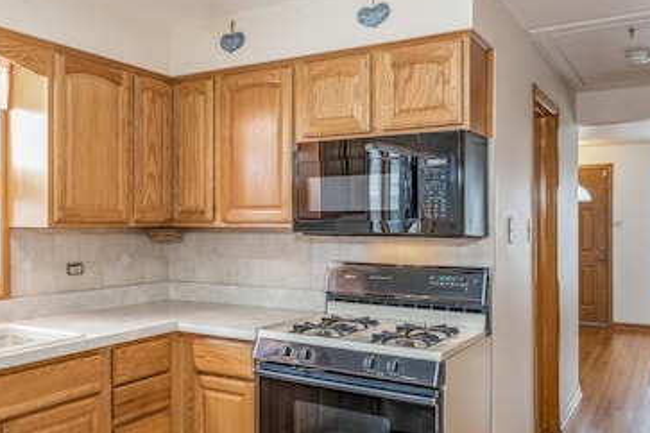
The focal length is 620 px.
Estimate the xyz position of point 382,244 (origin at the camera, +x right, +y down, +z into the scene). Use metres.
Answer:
(0.26, 0.13, 2.95)

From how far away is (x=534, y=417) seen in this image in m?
3.53

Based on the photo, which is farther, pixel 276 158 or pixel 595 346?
pixel 595 346

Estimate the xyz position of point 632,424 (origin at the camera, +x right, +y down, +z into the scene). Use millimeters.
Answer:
(2074, 1420, 4412)

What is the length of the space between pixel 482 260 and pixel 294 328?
838 mm

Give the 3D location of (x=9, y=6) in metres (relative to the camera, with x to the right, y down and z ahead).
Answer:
(-1.28, -0.85, 2.42)

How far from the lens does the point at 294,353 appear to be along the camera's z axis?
240cm

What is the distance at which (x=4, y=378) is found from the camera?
1995 millimetres

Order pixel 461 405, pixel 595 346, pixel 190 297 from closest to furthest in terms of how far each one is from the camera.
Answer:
pixel 461 405, pixel 190 297, pixel 595 346

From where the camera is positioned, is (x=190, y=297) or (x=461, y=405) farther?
(x=190, y=297)

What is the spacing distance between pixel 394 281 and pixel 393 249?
17 cm

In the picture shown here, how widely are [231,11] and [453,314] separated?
1806 mm

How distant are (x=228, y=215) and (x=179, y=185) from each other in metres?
0.34

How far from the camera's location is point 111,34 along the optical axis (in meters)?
2.91

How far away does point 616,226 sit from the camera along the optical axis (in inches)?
318

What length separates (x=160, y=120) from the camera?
3163mm

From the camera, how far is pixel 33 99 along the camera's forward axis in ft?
8.50

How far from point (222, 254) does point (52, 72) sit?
52.5 inches

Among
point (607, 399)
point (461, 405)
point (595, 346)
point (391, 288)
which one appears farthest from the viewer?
point (595, 346)

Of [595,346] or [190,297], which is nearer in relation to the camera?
[190,297]

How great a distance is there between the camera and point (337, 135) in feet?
9.09

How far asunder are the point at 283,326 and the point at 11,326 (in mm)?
1148

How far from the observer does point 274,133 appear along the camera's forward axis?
2.95 meters
